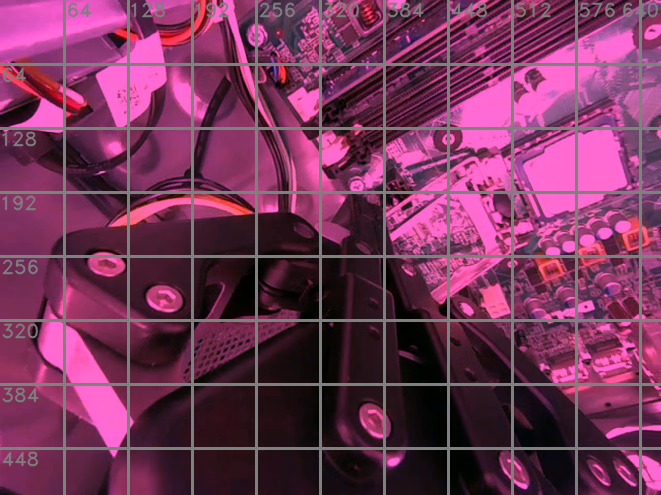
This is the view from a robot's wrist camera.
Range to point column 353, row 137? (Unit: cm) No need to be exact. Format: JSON {"value_cm": 16}
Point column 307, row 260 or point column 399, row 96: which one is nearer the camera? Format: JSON {"value": "point column 307, row 260"}
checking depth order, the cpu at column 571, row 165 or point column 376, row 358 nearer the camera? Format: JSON {"value": "point column 376, row 358"}
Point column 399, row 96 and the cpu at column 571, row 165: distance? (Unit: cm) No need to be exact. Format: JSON {"value_cm": 8}
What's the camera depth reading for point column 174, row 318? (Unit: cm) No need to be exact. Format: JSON {"value_cm": 7}
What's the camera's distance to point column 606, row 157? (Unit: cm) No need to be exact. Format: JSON {"value_cm": 16}
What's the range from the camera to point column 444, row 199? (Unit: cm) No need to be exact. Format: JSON {"value_cm": 18}
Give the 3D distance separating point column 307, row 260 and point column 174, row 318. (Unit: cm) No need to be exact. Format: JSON {"value_cm": 5}
